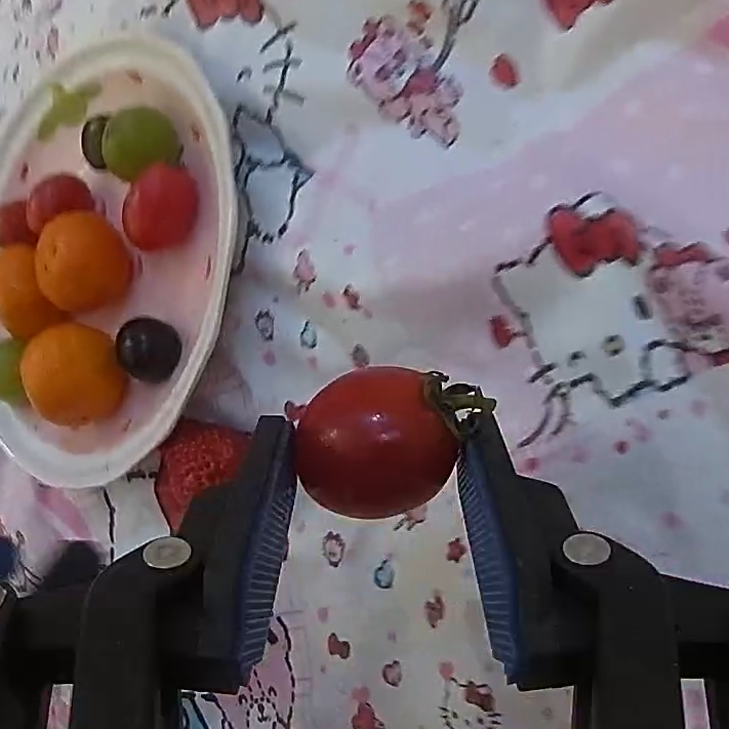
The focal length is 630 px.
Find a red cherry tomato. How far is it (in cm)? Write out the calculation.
Position in the image: (159, 208)
Endpoints: (151, 250), (168, 164)
Span in the image = √((168 − 151)² + (250 − 164)²) = 88 px
Real span ≈ 3.4 cm
Distance = focal length × real span / span in the image = 630 × 3.4 / 88 = 24.3 cm
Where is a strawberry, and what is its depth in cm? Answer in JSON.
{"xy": [199, 453], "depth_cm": 19.3}
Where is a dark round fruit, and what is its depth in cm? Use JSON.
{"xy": [148, 348], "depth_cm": 22.8}
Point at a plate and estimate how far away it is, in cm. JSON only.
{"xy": [176, 287], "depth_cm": 24.2}
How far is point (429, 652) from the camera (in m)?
0.153
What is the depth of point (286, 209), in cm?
20.8
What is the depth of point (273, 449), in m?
0.107
